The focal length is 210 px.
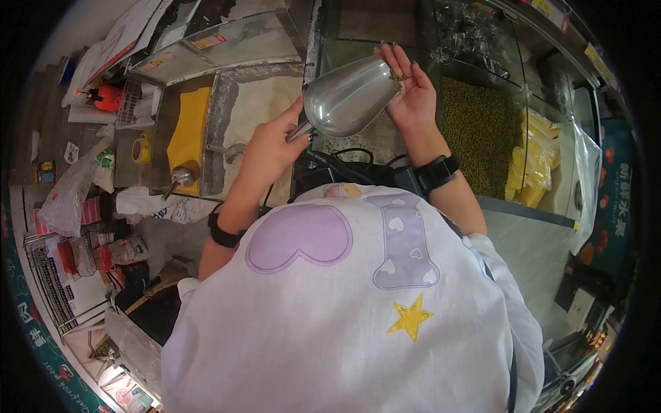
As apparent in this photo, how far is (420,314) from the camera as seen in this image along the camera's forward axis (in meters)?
0.125

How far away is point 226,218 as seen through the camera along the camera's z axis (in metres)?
0.259

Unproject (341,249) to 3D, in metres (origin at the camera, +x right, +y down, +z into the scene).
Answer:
(0.014, 0.030, 0.151)

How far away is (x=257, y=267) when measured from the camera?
0.146 m

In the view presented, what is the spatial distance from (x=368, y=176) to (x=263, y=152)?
15.4cm

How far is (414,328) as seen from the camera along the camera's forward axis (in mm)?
122

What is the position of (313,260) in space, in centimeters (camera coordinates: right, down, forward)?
(-0.6, 3.8, 14.7)

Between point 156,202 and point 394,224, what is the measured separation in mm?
1546

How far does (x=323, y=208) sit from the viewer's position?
0.172 meters

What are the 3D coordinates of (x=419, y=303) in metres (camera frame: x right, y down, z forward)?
(0.069, 0.068, 0.128)

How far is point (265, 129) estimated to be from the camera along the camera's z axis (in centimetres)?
24.3

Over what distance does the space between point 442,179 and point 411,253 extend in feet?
0.537

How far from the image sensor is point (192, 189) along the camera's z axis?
64.7 cm

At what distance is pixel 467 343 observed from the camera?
0.099 m

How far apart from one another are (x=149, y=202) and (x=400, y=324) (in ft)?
5.300

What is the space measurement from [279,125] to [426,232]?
0.669ft

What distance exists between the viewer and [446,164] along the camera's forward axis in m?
0.247

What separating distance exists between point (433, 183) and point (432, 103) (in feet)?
0.385
